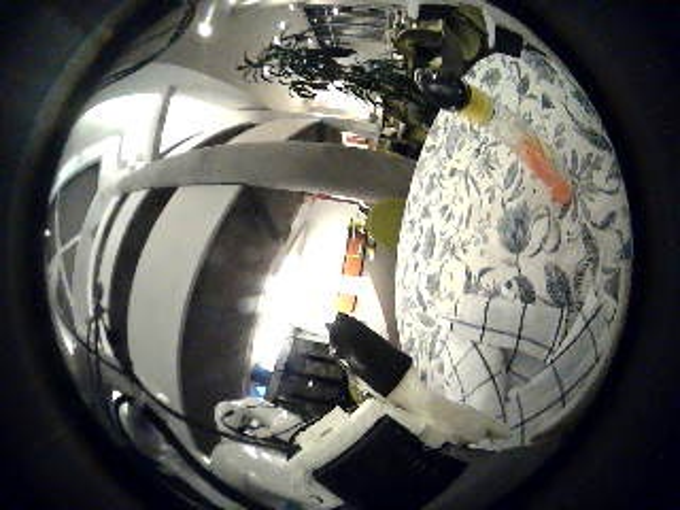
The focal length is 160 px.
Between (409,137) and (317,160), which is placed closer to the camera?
(317,160)

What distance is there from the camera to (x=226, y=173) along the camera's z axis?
1.726 m

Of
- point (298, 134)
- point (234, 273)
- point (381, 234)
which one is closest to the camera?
point (381, 234)

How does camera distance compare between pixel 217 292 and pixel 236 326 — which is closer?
pixel 217 292

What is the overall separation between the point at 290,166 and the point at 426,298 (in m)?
1.833

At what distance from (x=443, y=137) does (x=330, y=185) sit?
1418 millimetres

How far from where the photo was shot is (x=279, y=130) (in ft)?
9.033

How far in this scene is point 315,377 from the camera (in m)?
3.168

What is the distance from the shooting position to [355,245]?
18.052 ft

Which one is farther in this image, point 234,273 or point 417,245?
point 234,273

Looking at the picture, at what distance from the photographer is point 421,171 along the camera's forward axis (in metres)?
0.600

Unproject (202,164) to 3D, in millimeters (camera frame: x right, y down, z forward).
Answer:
(-1928, -1242, 1679)

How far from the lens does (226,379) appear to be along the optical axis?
1802mm

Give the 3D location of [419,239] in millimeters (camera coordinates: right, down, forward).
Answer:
(308, -46, 567)

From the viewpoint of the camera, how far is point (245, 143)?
1639 mm

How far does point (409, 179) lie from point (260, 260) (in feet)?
8.559

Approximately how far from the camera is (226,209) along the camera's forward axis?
1666 millimetres

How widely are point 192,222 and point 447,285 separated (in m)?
2.439

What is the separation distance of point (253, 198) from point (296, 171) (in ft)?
3.006

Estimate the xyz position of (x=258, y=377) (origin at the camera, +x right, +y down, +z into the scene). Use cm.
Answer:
(-187.1, 296.4, 292.0)

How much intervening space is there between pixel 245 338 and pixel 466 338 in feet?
10.816

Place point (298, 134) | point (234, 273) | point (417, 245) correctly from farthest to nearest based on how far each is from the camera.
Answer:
point (298, 134), point (234, 273), point (417, 245)

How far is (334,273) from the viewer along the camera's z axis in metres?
5.081
